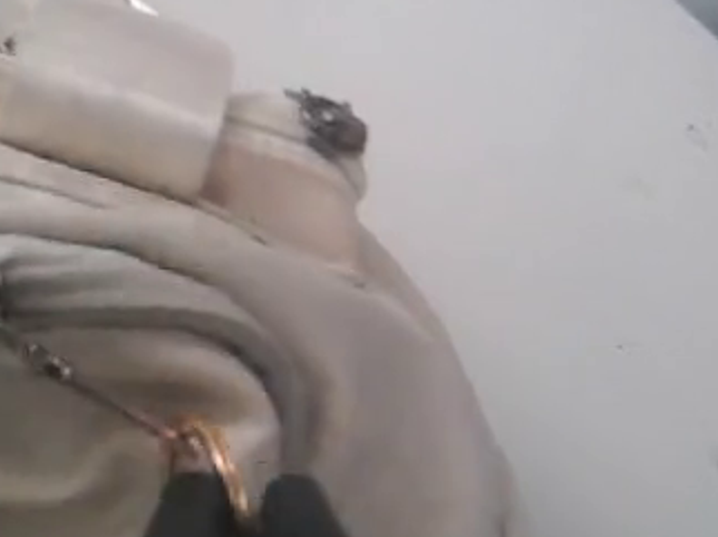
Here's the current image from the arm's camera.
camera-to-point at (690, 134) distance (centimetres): 43
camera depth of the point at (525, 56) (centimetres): 42
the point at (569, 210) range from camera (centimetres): 41
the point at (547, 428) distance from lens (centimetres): 37
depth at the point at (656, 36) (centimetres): 44
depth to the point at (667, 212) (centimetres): 42
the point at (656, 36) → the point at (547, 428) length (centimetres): 17
